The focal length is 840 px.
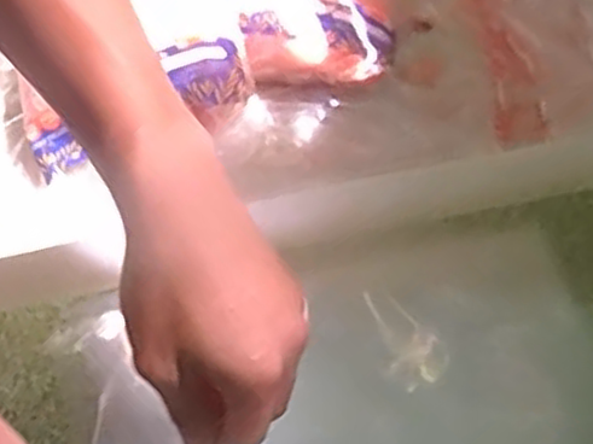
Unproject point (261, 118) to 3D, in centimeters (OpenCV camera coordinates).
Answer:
(-2.6, -7.0, 59.5)

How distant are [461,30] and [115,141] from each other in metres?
0.388

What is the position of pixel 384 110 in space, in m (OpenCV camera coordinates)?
(0.056, -0.073, 0.601)

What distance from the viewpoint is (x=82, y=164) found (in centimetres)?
54.8

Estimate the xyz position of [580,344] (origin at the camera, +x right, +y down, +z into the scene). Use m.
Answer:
(0.175, 0.079, 0.562)

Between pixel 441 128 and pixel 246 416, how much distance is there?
29.6 centimetres

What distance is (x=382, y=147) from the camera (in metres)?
0.595

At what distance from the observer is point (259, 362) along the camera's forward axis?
35.8 centimetres

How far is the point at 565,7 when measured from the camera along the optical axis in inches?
27.32

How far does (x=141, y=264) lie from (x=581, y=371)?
12.41 inches

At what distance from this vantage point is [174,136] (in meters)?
0.361

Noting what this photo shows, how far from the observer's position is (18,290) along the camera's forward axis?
44.2 cm

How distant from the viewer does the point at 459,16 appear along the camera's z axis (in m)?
0.675

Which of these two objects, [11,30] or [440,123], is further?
[440,123]

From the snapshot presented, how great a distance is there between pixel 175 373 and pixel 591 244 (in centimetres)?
34.4

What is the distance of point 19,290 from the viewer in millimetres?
442

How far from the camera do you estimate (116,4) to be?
35.9cm

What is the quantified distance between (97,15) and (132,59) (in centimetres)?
2.2

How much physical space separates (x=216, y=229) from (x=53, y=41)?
102 millimetres
